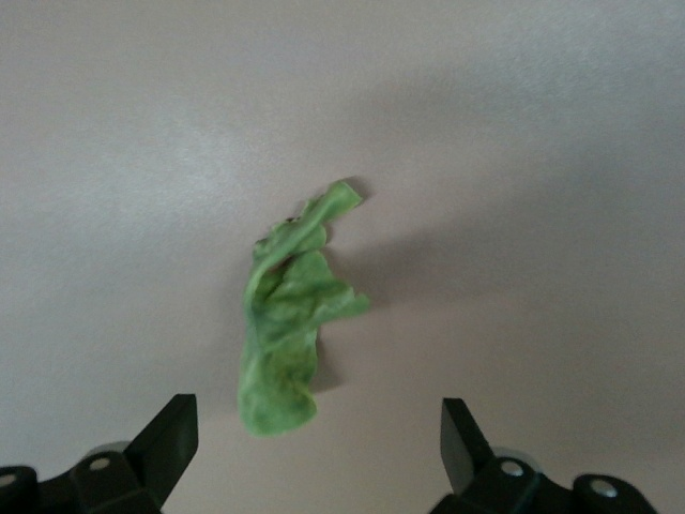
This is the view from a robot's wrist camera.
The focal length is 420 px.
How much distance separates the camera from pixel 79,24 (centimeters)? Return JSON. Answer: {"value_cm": 19.7}
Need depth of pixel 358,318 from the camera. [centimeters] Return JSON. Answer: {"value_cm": 23.9}
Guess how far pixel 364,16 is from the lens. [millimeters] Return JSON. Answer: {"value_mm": 196}
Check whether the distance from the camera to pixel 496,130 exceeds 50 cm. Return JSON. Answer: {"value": false}
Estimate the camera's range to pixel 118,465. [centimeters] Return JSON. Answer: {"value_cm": 10.4}
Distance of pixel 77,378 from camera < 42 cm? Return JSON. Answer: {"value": true}
